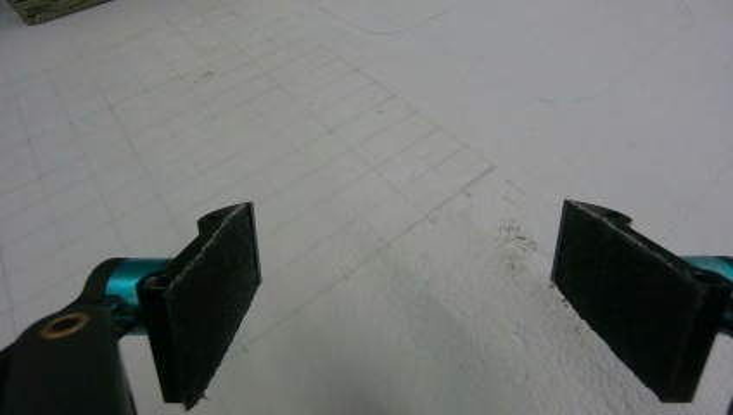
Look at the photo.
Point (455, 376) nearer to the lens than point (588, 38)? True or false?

True.

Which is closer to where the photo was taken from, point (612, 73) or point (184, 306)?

Should be point (184, 306).

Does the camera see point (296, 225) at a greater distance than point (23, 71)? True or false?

False.

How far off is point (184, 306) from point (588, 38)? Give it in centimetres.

Best guess: 29.6 cm.

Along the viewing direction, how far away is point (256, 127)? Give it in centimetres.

Maybe 22.1 cm.

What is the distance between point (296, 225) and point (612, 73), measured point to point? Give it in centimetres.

About 21.4 cm, straight-line.

